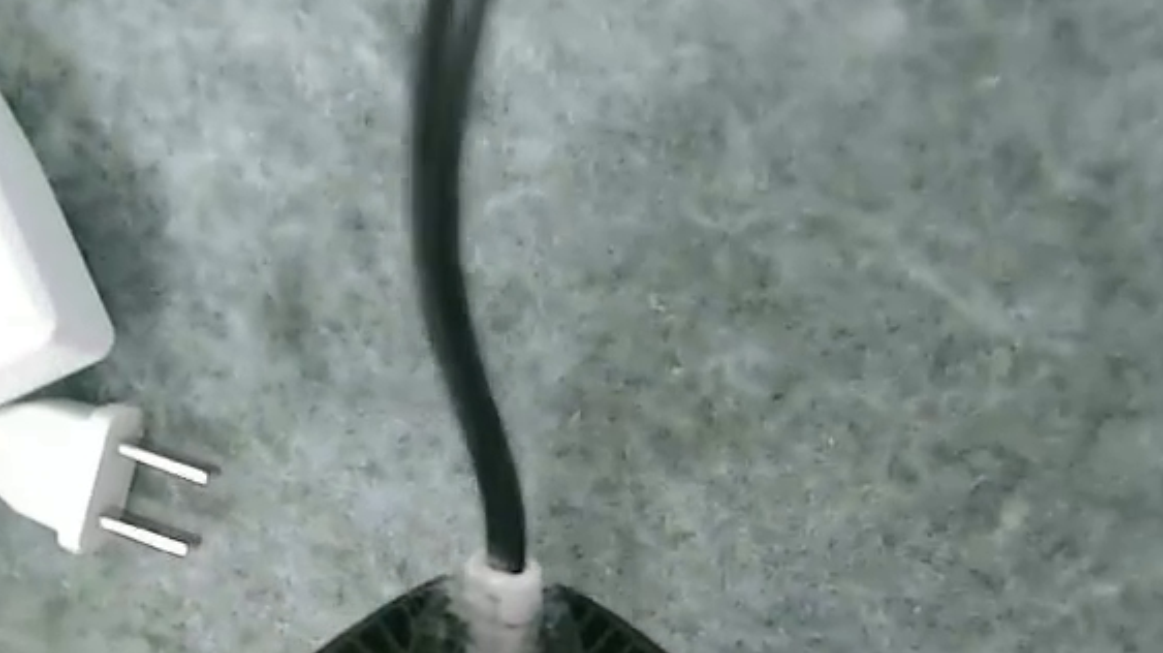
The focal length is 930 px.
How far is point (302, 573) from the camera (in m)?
0.158
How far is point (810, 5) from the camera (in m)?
0.137
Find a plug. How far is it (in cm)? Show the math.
Pixel: (63, 461)
Endpoints: (39, 520), (49, 399)
Span in pixels = √((49 - 39)² + (520 - 399)²) = 121 px
Physical span ≈ 1.9 cm
Depth = focal length × physical span / span in pixels = 930 × 1.9 / 121 = 14.6 cm
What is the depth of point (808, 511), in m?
0.154
